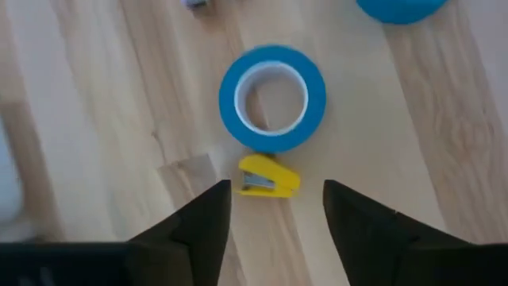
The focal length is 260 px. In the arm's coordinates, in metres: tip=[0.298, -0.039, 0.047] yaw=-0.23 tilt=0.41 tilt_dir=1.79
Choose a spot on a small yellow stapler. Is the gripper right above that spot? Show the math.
Small yellow stapler: pixel (271, 181)
Where the gripper would land: (286, 178)
Gap right in the image ≈ -0.010 m
Gap up in the image ≈ -0.002 m
Image right, in the arm's axes = (cos(yaw), sin(yaw)) = (cos(-0.23), sin(-0.23)) = (0.974, -0.228)
Image up, in the arm's axes = (-sin(yaw), cos(yaw)) = (0.228, 0.974)
Move = gap right × image right + gap up × image up = -0.010 × (0.974, -0.228) + (-0.002) × (0.228, 0.974) = (-0.010, 0.000) m
Goal = tip + move = (0.298, -0.039) + (-0.010, 0.000) = (0.288, -0.039) m
Distance to move = √((-0.010)² + 0.000²) = 0.010 m
Lined up (within 0.02 m)? 0.010 < 0.02, so yes
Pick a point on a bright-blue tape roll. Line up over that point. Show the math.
Bright-blue tape roll: pixel (272, 59)
Where the gripper would land: (286, 178)
Gap right in the image ≈ -0.007 m
Gap up in the image ≈ 0.067 m
Image right, in the arm's axes = (cos(yaw), sin(yaw)) = (cos(-0.23), sin(-0.23)) = (0.974, -0.228)
Image up, in the arm's axes = (-sin(yaw), cos(yaw)) = (0.228, 0.974)
Move = gap right × image right + gap up × image up = -0.007 × (0.974, -0.228) + 0.067 × (0.228, 0.974) = (0.008, 0.067) m
Goal = tip + move = (0.298, -0.039) + (0.008, 0.067) = (0.306, 0.028) m
Distance to move = √(0.008² + 0.067²) = 0.067 m
Lined up to begin with (within 0.02 m)? 0.067 ≥ 0.02, so no
